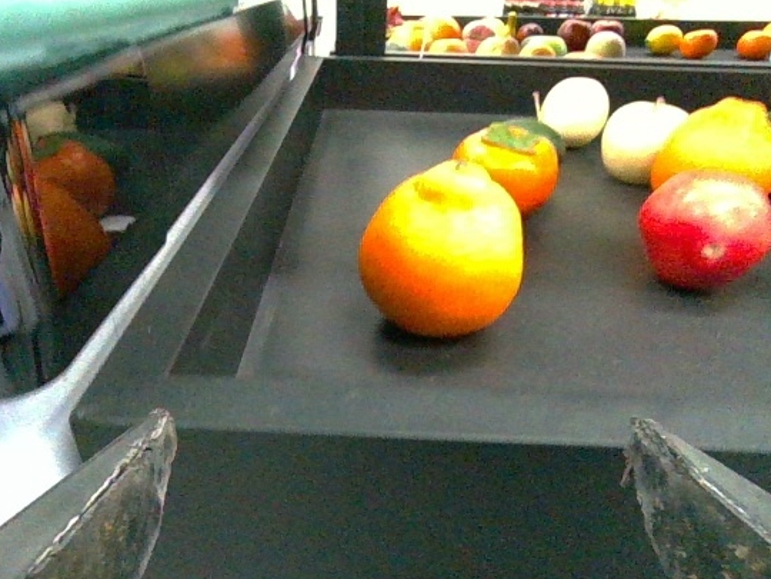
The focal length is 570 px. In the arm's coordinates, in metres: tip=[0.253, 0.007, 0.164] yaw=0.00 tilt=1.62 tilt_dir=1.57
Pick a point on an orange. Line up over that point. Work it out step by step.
Orange: at (444, 248)
Where the gripper would land: below the picture
Error right in the picture ≈ 0.038 m
Error up in the picture ≈ 0.176 m
Picture right, in the arm's axes = (cos(yaw), sin(yaw)) = (cos(0.00), sin(0.00)) = (1.000, 0.000)
Picture up, in the arm's axes = (-sin(yaw), cos(yaw)) = (0.000, 1.000)
Move = error right · picture right + error up · picture up = 0.038 · (1.000, 0.000) + 0.176 · (0.000, 1.000) = (0.038, 0.176) m
Goal = tip + move = (0.253, 0.007) + (0.038, 0.176) = (0.291, 0.183) m
Distance to move = √(0.038² + 0.176²) = 0.180 m
Lined up to begin with (within 0.02 m)? 0.180 ≥ 0.02, so no
